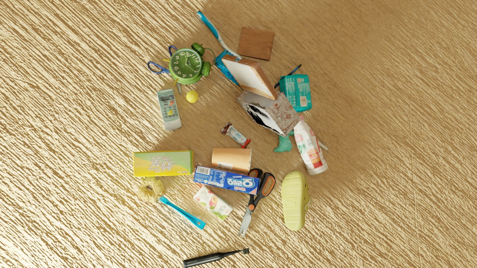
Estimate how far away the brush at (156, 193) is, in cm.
108.6
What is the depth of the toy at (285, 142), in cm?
114.4
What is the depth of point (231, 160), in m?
1.06
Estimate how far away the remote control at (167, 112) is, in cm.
111.7
